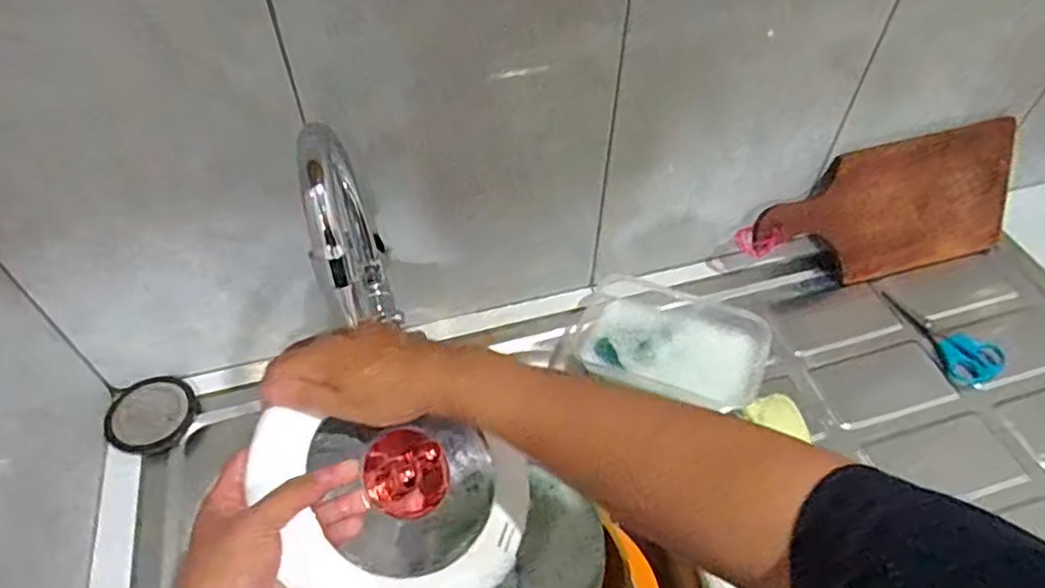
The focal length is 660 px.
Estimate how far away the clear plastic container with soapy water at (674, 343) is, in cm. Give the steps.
Endpoints: (568, 328), (763, 379)
Real size ≈ 20.0 cm
Size in the image = sqrt((763 - 568)^2 + (379 - 328)^2) = 202 px
Depth = focal length * real size / size in the image = 660 * 20.0 / 202 = 65.3 cm
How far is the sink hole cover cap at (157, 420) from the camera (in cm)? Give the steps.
Endpoints: (105, 412), (199, 412)
Real size ≈ 8.9 cm
Size in the image = 199 - 105 = 94 px
Depth = focal length * real size / size in the image = 660 * 8.9 / 94 = 62.5 cm
